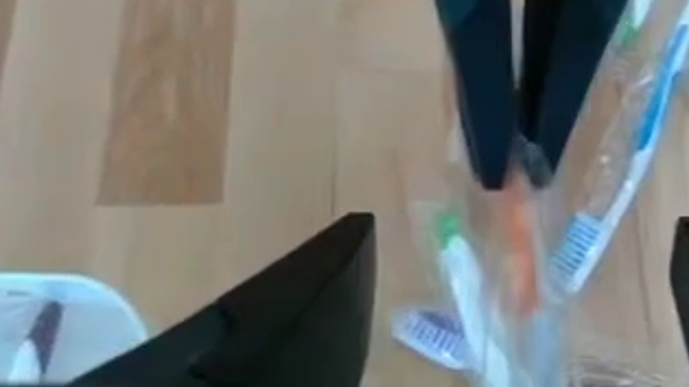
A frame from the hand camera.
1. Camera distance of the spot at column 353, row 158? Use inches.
The depth is 11.4 inches.
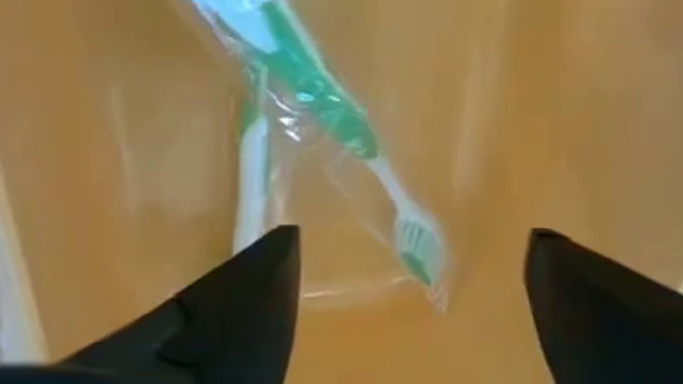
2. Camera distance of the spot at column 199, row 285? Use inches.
The depth is 3.2 inches.
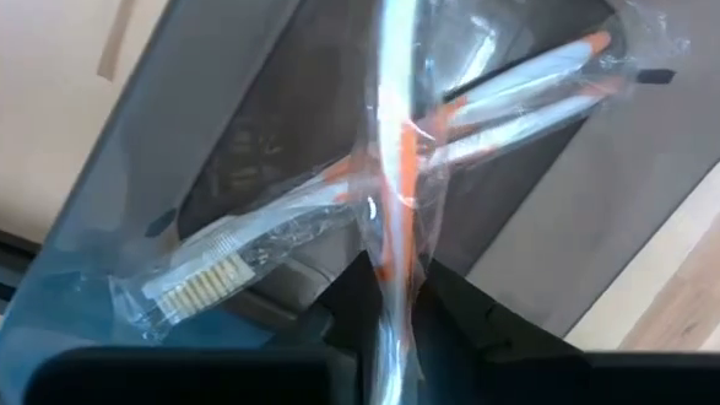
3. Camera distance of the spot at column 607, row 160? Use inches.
The depth is 6.7 inches.
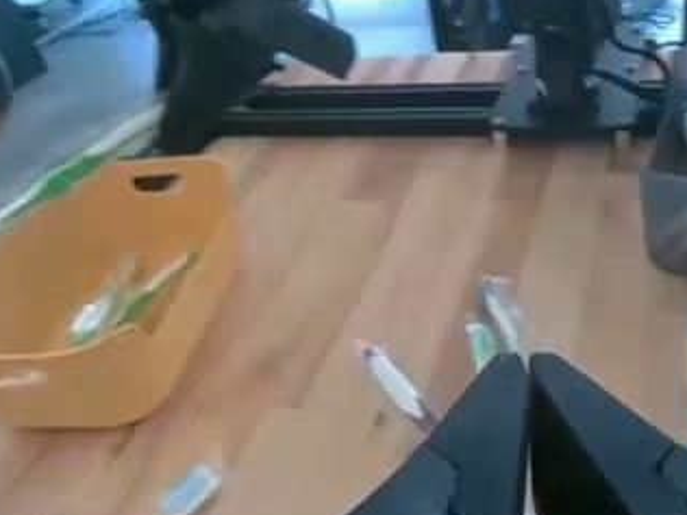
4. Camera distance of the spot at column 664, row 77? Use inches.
The depth is 21.8 inches.
